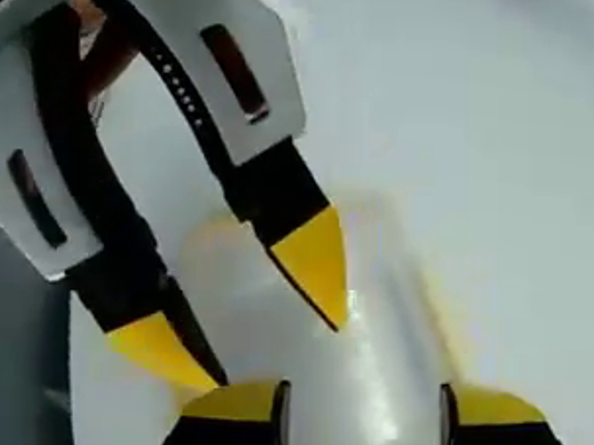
Depth to the spot at (375, 185), please. Give it in cm. Just the number.
28.5
In this picture, how far from the camera is the spot at (398, 277)? Give it in cm. Just the number.
24.5
The spot at (583, 361) from the spot at (344, 206), distance? Give it in cm. Just the number.
18.6
